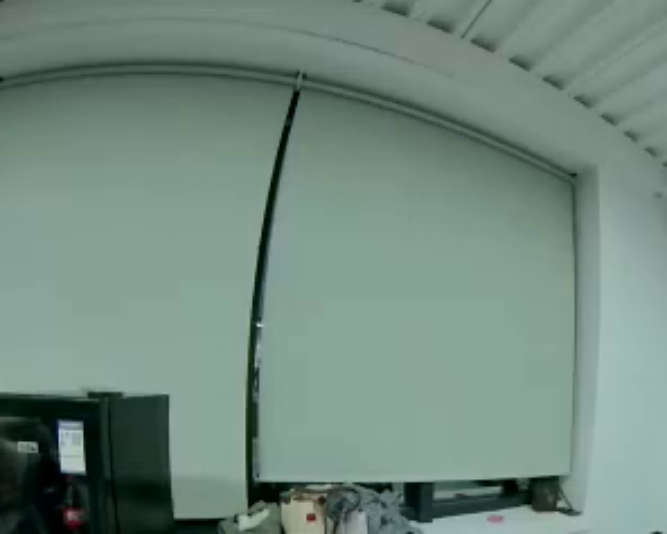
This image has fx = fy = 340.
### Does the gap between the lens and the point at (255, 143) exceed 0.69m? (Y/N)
Y.

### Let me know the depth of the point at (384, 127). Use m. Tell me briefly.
1.9m from the camera.

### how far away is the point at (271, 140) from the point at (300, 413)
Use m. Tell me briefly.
Around 1.2m, point to point.

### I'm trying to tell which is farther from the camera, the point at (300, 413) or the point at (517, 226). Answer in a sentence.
It's the point at (517, 226).

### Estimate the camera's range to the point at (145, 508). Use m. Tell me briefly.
0.7m, roughly.

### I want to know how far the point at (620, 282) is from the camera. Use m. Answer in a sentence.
The depth is 1.6m.

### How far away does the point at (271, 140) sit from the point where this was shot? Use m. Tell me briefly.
Approximately 1.7m.

